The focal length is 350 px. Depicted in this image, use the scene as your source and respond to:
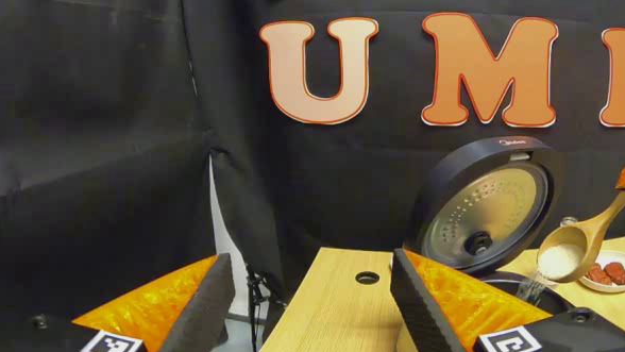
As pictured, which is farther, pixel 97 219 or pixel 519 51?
pixel 519 51

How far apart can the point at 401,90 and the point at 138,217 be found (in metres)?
0.734

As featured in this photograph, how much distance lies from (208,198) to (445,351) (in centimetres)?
105.3

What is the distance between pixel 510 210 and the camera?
0.419 metres

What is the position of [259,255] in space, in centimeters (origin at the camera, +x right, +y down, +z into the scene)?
(-18.5, 33.2, 119.0)

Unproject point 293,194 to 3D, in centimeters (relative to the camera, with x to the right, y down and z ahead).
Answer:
(-5.7, 6.5, 105.3)

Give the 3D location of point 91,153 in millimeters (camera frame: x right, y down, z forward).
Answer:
(-456, -31, 600)

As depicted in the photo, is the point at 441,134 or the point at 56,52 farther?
the point at 441,134

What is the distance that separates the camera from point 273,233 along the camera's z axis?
1.187 metres

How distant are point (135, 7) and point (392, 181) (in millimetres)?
859

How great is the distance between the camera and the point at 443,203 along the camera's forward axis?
368 mm

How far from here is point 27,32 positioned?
1.329 ft

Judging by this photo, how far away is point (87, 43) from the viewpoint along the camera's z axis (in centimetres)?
55.8

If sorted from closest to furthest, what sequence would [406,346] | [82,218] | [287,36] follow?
[406,346], [82,218], [287,36]

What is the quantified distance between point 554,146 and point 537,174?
502 mm

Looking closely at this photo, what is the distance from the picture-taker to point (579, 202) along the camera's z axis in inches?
29.72

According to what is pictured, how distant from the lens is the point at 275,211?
114.9 cm

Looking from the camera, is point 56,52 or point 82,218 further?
point 82,218

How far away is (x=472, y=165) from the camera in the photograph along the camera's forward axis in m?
0.341

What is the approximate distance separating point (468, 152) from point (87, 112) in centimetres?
69.0

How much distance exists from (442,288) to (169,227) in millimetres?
876

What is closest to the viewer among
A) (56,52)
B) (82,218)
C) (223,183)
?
(56,52)

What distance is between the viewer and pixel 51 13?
0.448m
